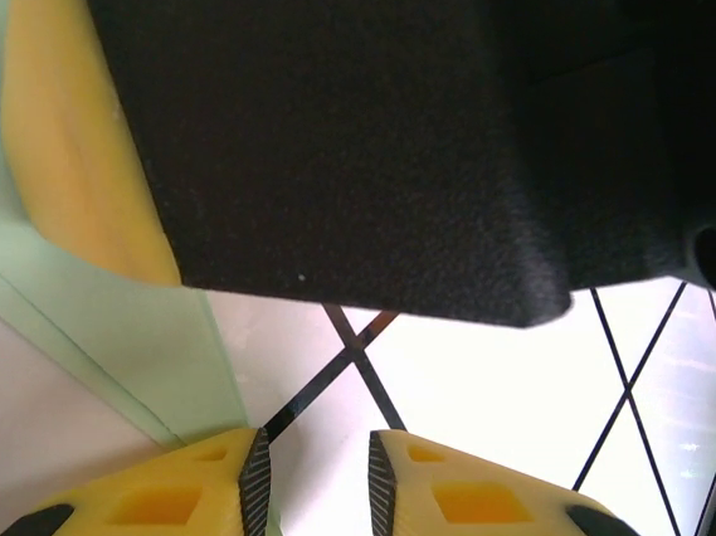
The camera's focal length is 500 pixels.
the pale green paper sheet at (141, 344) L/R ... Left.
